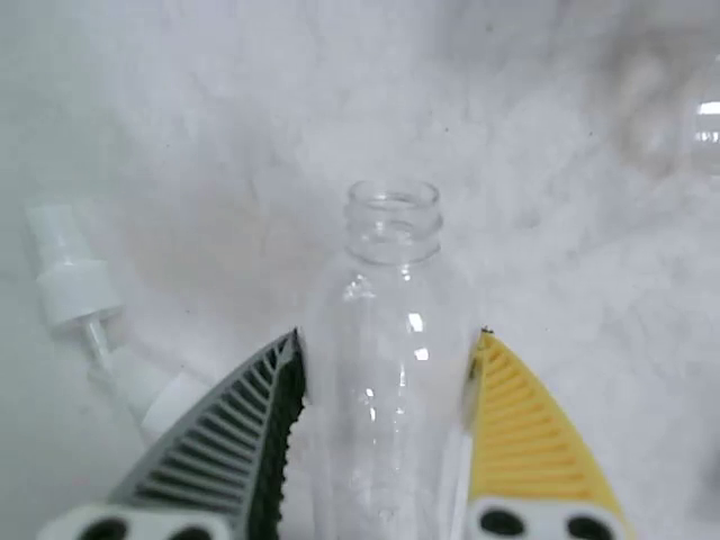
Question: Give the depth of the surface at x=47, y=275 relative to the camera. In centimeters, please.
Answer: about 18.4 centimeters

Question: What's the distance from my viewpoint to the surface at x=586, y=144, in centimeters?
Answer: about 16.1 centimeters

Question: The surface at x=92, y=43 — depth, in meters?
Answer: about 0.170 meters

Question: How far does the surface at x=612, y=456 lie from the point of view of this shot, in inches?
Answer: about 6.9 inches

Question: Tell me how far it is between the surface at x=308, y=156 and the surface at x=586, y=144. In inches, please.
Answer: about 3.5 inches

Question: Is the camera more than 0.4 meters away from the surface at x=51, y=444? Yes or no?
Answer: no

